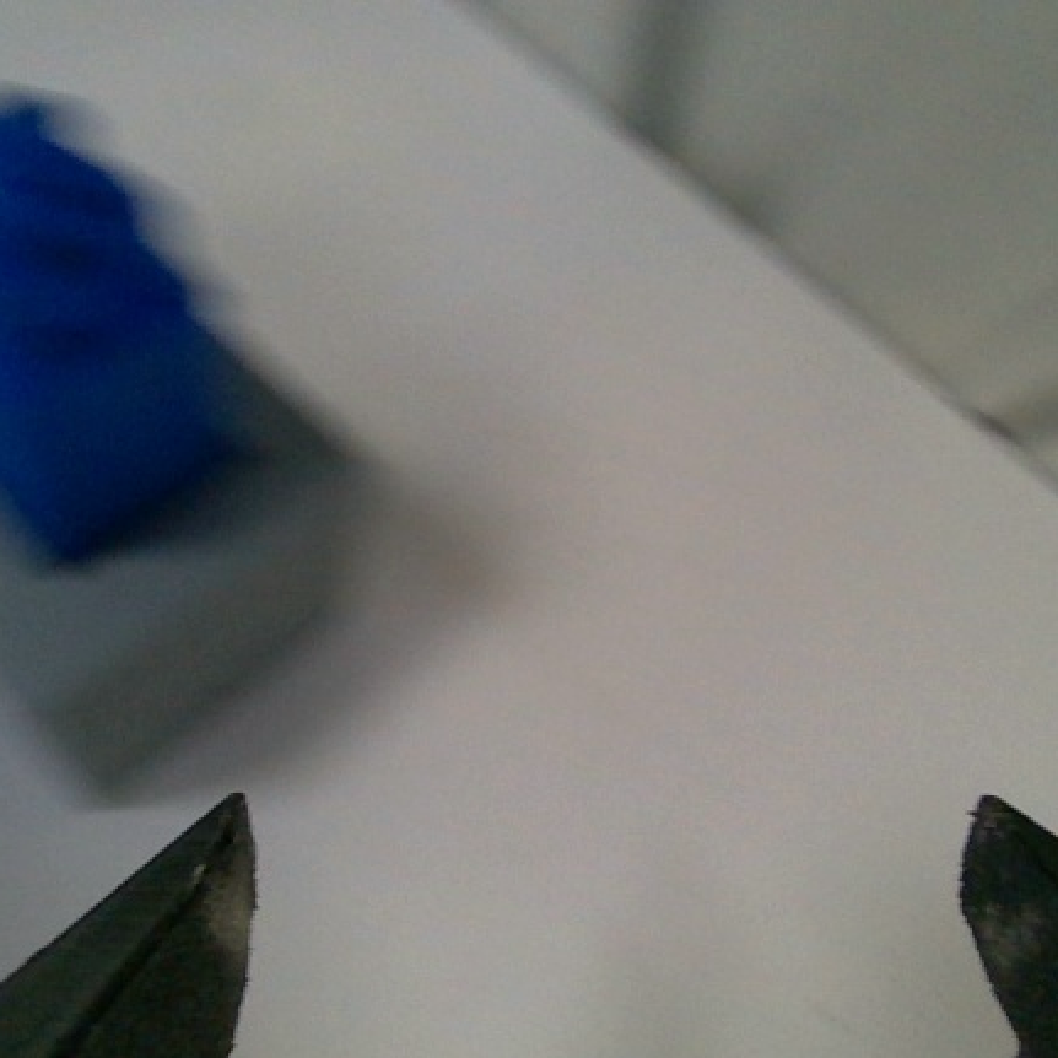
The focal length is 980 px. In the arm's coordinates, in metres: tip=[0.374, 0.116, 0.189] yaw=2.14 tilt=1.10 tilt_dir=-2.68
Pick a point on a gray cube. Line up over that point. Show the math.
Gray cube: at (141, 651)
Where the gripper would land: (379, 1051)
Gap right in the image: about -0.066 m
Gap up in the image: about 0.065 m
Image right, in the arm's axes = (cos(yaw), sin(yaw)) = (cos(2.14), sin(2.14)) = (-0.539, 0.842)
Image up, in the arm's axes = (-sin(yaw), cos(yaw)) = (-0.842, -0.539)
Move = gap right * image right + gap up * image up = -0.066 * (-0.539, 0.842) + 0.065 * (-0.842, -0.539) = (-0.019, -0.091) m
Goal = tip + move = (0.374, 0.116) + (-0.019, -0.091) = (0.355, 0.025) m
Length of the move = sqrt((-0.019)^2 + (-0.091)^2) = 0.093 m
Already lined up (within 0.02 m)? 0.093 >= 0.02, so no
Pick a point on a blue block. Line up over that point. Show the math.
Blue block: at (42, 347)
Where the gripper would land: (379, 1051)
Gap right in the image: about -0.081 m
Gap up in the image: about 0.086 m
Image right, in the arm's axes = (cos(yaw), sin(yaw)) = (cos(2.14), sin(2.14)) = (-0.539, 0.842)
Image up, in the arm's axes = (-sin(yaw), cos(yaw)) = (-0.842, -0.539)
Move = gap right * image right + gap up * image up = -0.081 * (-0.539, 0.842) + 0.086 * (-0.842, -0.539) = (-0.029, -0.115) m
Goal = tip + move = (0.374, 0.116) + (-0.029, -0.115) = (0.345, 0.001) m
Length of the move = sqrt((-0.029)^2 + (-0.115)^2) = 0.119 m
Already lined up (within 0.02 m)? 0.119 >= 0.02, so no
